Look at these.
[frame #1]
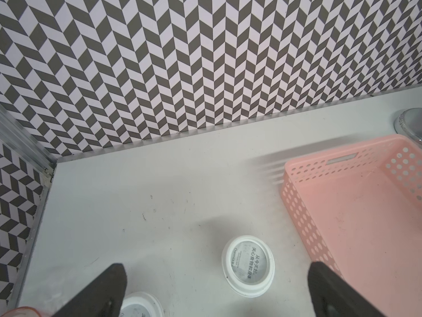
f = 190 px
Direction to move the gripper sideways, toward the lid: left.
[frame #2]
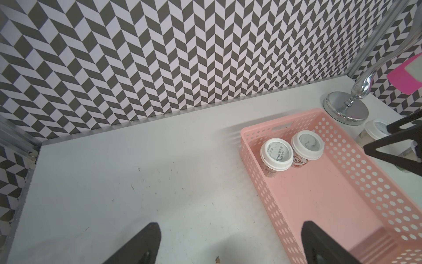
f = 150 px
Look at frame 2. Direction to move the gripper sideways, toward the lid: right.
